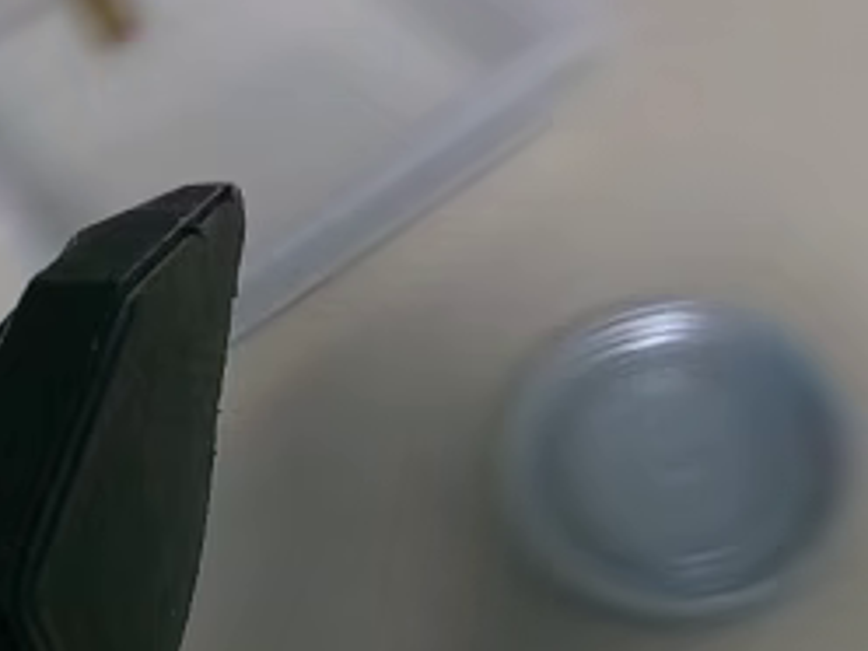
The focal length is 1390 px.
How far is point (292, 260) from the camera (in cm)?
21.9
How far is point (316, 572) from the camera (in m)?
0.20
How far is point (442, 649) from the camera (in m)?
0.19
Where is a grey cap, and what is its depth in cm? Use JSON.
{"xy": [673, 467], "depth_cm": 20.6}
